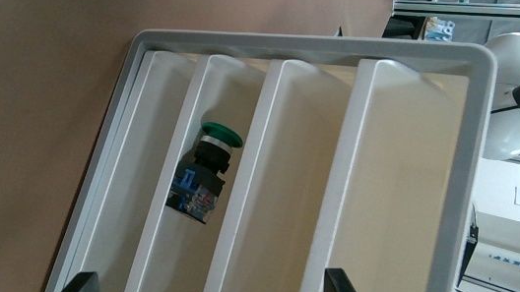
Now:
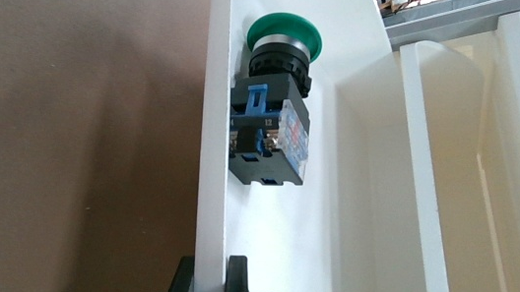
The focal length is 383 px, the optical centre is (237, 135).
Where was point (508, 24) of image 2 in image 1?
[363, 68]
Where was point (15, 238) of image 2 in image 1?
out of view
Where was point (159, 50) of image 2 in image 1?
[9, 14]
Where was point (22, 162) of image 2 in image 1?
out of view
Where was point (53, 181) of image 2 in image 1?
out of view
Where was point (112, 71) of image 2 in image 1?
out of view
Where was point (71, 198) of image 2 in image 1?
out of view
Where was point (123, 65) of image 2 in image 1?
out of view
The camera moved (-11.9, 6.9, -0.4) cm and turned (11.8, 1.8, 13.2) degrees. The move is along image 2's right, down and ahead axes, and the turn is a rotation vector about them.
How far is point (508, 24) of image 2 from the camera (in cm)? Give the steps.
Match in image 1: (363, 68)
Lens distortion: small
With the camera's turn undone = (363, 68) rotated by (-11.8, -1.8, -13.2) degrees = (338, 122)
Disparity in x = 338 - 508 = -170 px
Pixels from centre = 338 - 237 = 101 px
Depth = (focal length · move right - pixels from centre · move ahead) / disparity = (383 · (-11.9) - 101 · (-0.4)) / (-170) = (-4557.7 - (-40.4)) / (-170) = -4517.3 / (-170) = 26.6 cm
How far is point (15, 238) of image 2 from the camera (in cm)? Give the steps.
Match in image 1: out of view, so can't triangulate
Estimated depth ≈ 16.4 cm
